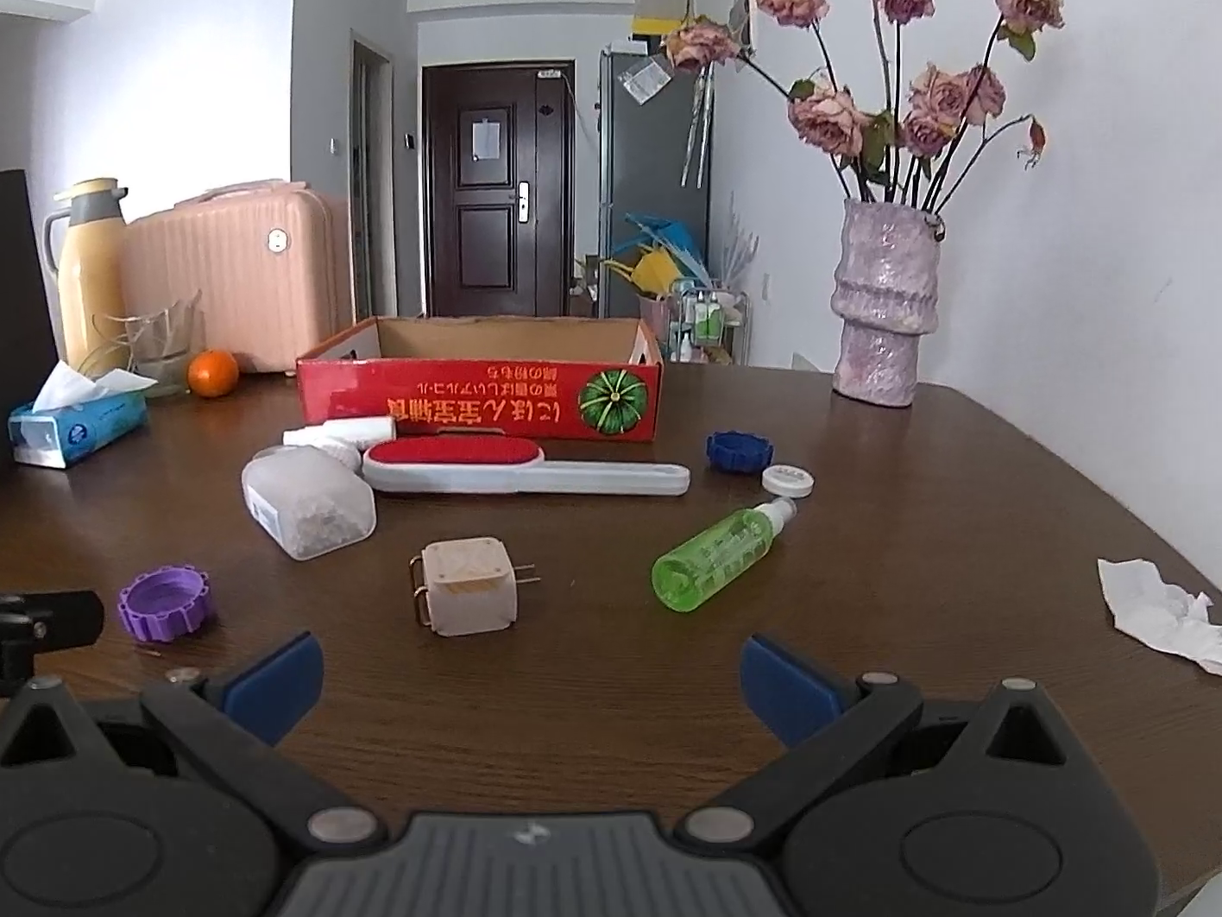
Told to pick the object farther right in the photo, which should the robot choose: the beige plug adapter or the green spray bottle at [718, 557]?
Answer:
The green spray bottle
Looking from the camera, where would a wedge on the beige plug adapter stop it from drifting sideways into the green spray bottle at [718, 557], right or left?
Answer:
Right
